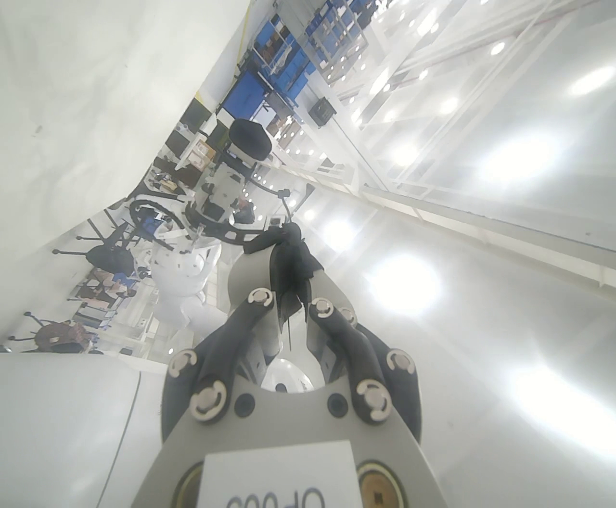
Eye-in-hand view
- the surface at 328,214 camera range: 642 centimetres
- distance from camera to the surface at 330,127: 532 centimetres
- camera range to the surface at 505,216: 312 centimetres
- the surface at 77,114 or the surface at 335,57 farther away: the surface at 335,57
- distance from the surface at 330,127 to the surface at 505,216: 404 centimetres
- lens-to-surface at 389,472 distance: 5 centimetres
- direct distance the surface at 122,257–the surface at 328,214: 500 centimetres
